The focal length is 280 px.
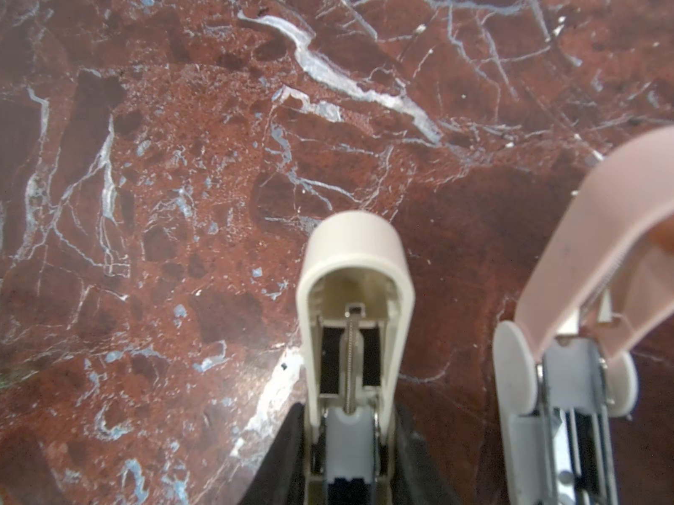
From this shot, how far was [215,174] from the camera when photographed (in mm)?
138

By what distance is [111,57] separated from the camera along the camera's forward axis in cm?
16.4

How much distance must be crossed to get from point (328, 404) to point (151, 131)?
0.152m

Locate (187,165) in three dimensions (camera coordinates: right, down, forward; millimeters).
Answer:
(-73, -40, 141)

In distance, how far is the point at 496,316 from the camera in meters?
0.105

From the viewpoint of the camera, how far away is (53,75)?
0.169 meters

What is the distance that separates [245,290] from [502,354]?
10.1 cm

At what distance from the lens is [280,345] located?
4.57 inches

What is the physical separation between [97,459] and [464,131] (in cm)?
20.0

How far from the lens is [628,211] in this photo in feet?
0.152

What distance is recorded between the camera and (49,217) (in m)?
0.149

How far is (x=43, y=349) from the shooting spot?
0.441ft

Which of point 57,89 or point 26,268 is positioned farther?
point 57,89

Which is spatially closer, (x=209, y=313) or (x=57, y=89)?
(x=209, y=313)

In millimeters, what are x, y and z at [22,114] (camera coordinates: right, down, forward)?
(-178, -74, 167)

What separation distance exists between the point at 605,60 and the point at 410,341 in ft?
0.451

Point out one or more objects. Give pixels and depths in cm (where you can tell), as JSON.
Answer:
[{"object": "pink stapler", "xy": [651, 197], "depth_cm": 4.4}, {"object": "cream stapler", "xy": [354, 270]}]

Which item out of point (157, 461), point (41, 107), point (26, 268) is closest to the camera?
point (157, 461)
